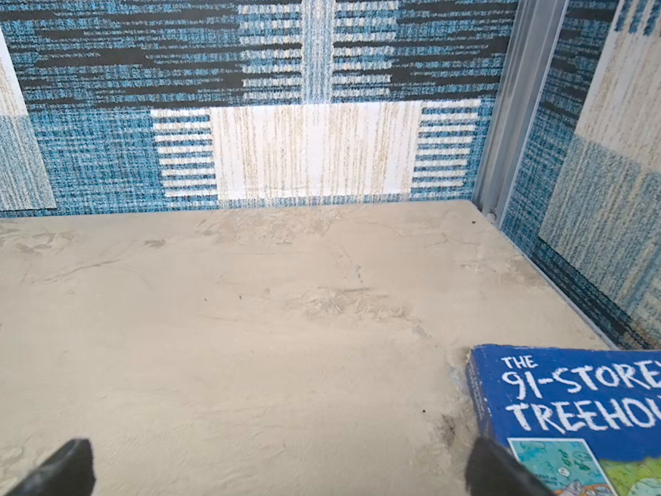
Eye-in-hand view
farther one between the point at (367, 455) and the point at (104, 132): The point at (104, 132)
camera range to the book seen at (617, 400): 23.5cm
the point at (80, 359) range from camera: 26.0cm
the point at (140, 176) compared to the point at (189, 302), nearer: The point at (189, 302)
